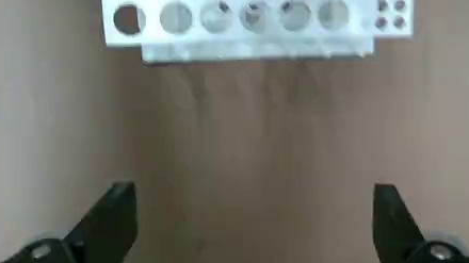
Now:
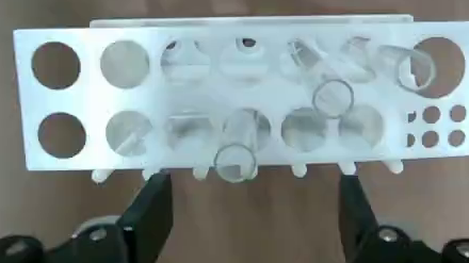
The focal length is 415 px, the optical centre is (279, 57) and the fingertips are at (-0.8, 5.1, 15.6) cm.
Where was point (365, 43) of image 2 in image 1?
out of view
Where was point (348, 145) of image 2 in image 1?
[325, 27]
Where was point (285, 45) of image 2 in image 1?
out of view
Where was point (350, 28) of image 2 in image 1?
out of view
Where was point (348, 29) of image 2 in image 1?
out of view
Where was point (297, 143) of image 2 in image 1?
[290, 26]
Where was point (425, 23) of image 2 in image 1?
out of view
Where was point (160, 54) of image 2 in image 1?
out of view
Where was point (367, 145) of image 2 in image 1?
[338, 27]
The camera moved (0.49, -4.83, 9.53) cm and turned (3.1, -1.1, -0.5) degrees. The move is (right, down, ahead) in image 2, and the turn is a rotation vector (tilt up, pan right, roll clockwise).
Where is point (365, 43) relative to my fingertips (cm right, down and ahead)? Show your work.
In image 1: out of view, so can't triangulate
Depth by eye ≈ 19.8 cm
Right of the camera = (x − centre x) × depth / focal length = (365 − 279) × 19.8 / 415 = 4.1 cm
Down from the camera = (y − centre y) × depth / focal length = (43 − 57) × 19.8 / 415 = -0.7 cm
Offset = (right, down, depth) − fingertips = (4.1, -0.7, 19.8) − (-0.8, 5.1, 15.6) = (4.9, -5.8, 4.2) cm
Would the fingertips close on that exact spot? no
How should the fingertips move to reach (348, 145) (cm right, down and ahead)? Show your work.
In image 1: (325, 27)
Lens distortion: small
With the camera's turn undone = (325, 27) rotated by (-3.1, 1.1, 0.5) degrees = (333, 50)
Disparity in y = 50 − 145 = -95 px
Pixels from centre = 50 − 57 = -7 px
Depth = (focal length × move down − pixels from centre × move ahead) / disparity = (415 × (-4.83) − (-7) × 9.53) / (-95) = (-2004.45 − (-66.71)) / (-95) = -1937.74 / (-95) = 20.4 cm
Right of the camera = (x − centre x) × depth / focal length = (348 − 279) × 20.4 / 415 = 3.4 cm
Down from the camera = (y − centre y) × depth / focal length = (145 − 57) × 20.4 / 415 = 4.3 cm
Offset = (right, down, depth) − fingertips = (3.4, 4.3, 20.4) − (-0.8, 5.1, 15.6) = (4.2, -0.8, 4.8) cm
Would the fingertips close on that exact spot? no
